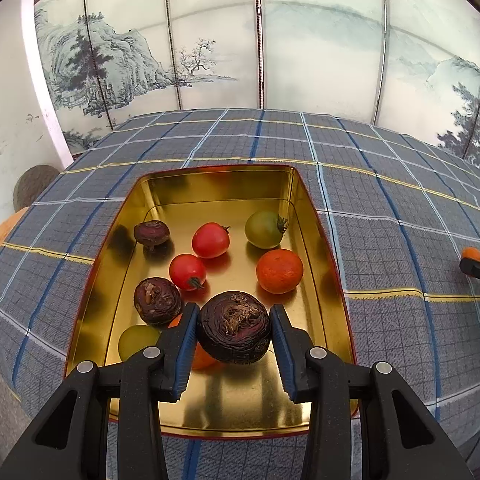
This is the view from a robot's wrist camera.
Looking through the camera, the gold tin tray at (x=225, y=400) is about 13 cm away.
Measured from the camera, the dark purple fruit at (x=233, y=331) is 10 cm away.
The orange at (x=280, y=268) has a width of 4 cm.
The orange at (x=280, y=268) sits 17 cm from the camera.
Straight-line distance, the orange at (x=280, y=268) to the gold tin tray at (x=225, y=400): 10 cm.
